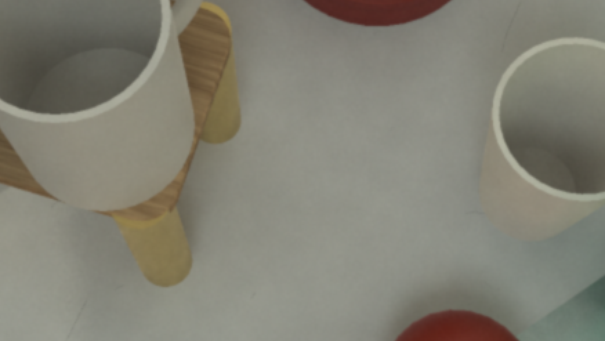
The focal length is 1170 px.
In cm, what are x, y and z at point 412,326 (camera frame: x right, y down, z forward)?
(5.2, 7.4, 55.8)

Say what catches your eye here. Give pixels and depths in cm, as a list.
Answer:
- cup (568,135): 60.8 cm
- mug (82,50): 51.9 cm

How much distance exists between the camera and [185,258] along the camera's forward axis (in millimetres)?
588

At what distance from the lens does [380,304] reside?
0.609 meters

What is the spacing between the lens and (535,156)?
0.631 metres

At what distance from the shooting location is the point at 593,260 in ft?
2.026

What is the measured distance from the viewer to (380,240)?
62.0cm

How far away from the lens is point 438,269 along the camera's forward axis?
615mm

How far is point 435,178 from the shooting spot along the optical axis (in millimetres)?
631

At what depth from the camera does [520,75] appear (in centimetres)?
54.2
